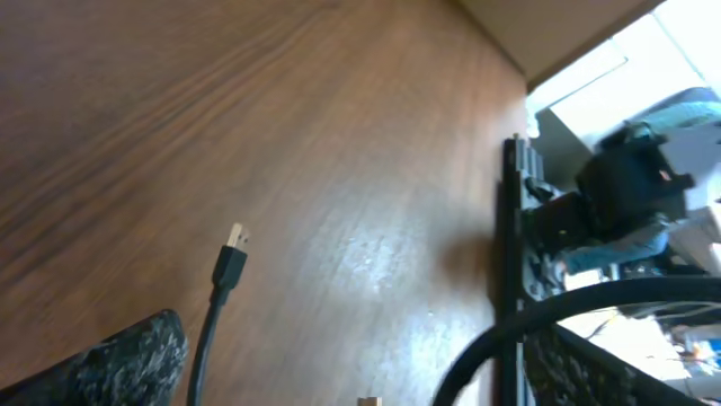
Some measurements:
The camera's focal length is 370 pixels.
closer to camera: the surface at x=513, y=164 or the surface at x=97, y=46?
The surface at x=97, y=46.
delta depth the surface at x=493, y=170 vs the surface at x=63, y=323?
339 millimeters.
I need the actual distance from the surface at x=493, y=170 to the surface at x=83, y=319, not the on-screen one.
472 millimeters.
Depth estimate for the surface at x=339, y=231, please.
294 millimeters.
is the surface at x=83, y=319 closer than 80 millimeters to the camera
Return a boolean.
False
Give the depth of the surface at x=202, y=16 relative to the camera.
309 millimeters.
